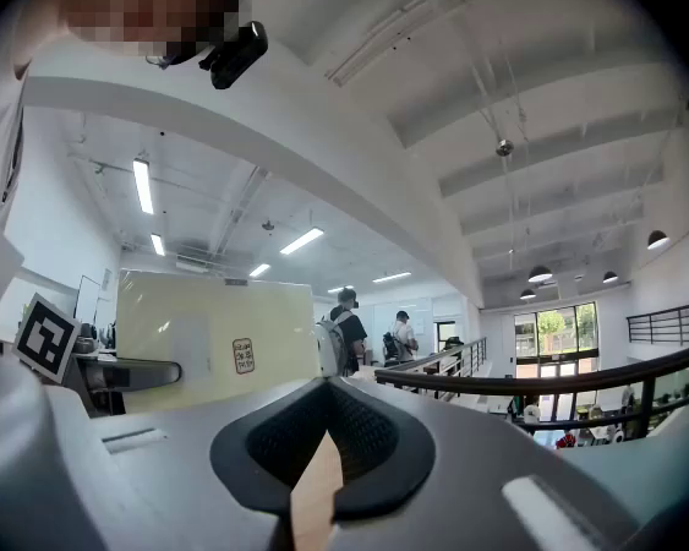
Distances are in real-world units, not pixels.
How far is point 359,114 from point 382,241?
3.59 meters

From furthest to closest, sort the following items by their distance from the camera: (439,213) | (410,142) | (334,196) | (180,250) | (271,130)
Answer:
(180,250) → (439,213) → (410,142) → (334,196) → (271,130)

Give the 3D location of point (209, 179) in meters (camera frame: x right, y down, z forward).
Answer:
(-2.115, -1.571, 2.337)

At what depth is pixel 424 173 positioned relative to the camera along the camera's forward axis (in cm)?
252.4

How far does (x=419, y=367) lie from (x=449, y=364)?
4.217ft

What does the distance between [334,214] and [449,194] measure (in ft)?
7.32

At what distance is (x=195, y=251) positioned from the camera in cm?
440.6

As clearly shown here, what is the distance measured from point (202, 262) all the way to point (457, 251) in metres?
6.43

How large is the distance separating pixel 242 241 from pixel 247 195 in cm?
210.1

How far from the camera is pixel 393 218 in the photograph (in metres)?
1.50

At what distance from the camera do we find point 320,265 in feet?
20.74

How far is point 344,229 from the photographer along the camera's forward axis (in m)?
4.29

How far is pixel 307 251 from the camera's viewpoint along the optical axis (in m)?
5.37

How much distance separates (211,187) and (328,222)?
95.40 inches

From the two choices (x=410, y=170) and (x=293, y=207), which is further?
(x=293, y=207)

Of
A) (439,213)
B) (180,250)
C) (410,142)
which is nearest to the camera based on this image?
(410,142)

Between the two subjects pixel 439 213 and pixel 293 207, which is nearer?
pixel 439 213

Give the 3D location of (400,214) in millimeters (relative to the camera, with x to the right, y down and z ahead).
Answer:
(514, -550, 1622)

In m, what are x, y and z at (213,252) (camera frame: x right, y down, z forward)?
(-3.655, -0.668, 4.448)

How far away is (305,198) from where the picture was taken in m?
3.25

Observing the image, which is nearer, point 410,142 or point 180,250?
point 410,142

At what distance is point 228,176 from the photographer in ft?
7.76

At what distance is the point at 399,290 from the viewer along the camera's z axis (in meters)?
6.09
